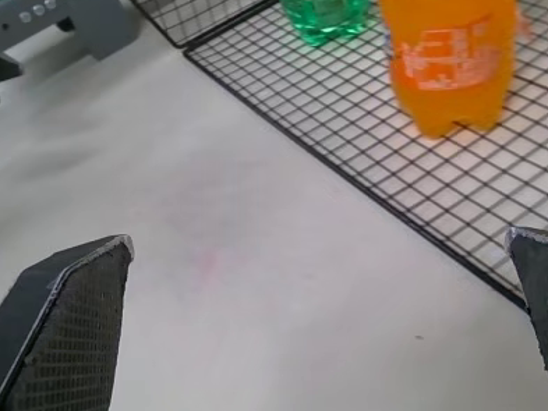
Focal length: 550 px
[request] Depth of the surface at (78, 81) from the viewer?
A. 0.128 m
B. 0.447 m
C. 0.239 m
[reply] B.
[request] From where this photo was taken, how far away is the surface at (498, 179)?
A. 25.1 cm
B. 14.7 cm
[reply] A.
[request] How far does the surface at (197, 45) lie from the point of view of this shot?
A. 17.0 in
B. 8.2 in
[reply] A.
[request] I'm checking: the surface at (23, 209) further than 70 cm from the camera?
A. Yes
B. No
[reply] B.
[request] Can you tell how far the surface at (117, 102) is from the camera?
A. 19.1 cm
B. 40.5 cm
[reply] B.
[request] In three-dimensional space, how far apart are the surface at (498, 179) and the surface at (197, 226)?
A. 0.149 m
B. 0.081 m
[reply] A.
